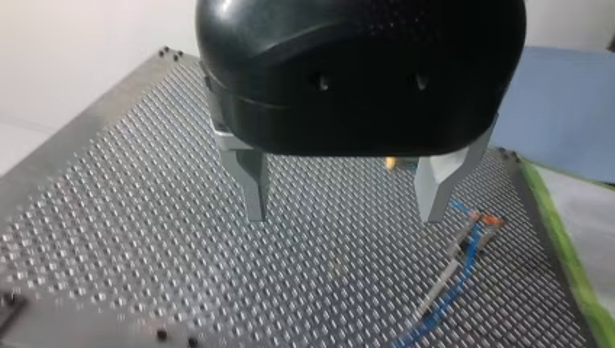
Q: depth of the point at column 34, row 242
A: around 46.9cm
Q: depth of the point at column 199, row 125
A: around 73.9cm
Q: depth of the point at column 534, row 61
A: around 126.8cm
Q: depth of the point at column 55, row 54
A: around 151.2cm
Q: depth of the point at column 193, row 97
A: around 81.0cm
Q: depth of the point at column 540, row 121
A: around 112.9cm
